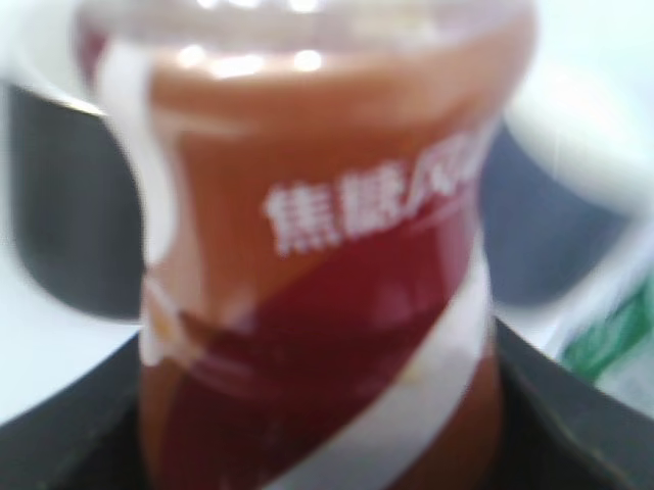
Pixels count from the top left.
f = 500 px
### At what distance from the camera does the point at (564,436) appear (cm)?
It's 6.5 centimeters away.

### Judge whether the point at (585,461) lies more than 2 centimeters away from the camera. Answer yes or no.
yes

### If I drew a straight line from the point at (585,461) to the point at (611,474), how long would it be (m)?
Just about 0.004 meters.

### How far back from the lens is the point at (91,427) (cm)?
Estimated at 6.9 centimeters.

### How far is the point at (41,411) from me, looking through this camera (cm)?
7.4 centimeters or so.

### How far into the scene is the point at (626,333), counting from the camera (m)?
Somewhere near 0.164 meters.

